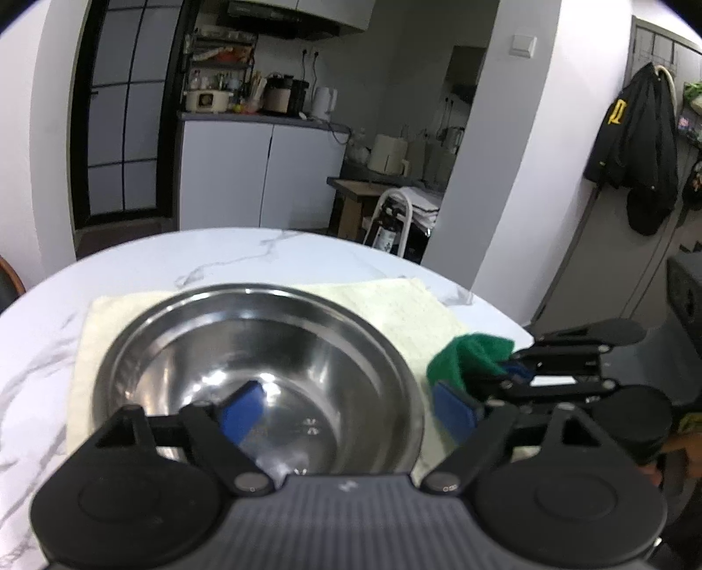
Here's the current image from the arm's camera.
the spot at x=380, y=115 camera depth:
2.29 m
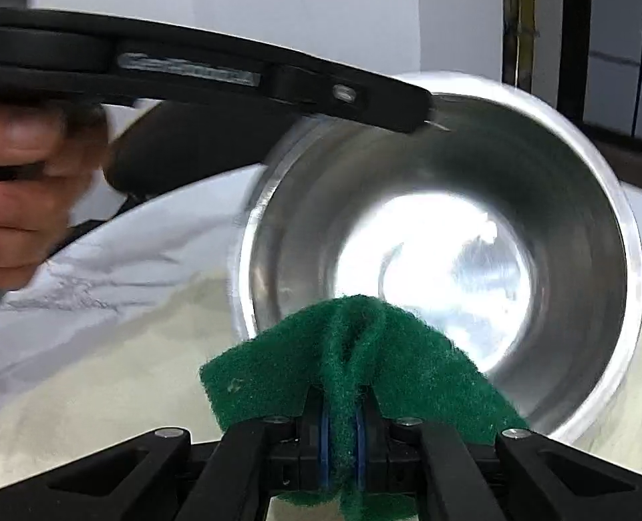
the spot at x=437, y=352 camera depth:
0.12 m
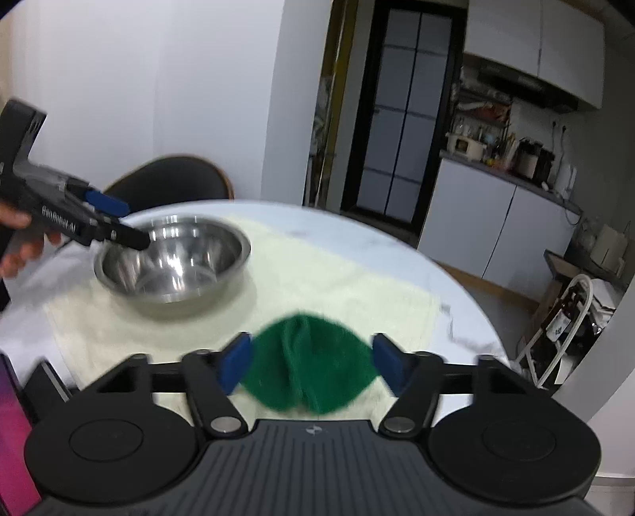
the spot at x=205, y=156 camera depth:
0.75 m
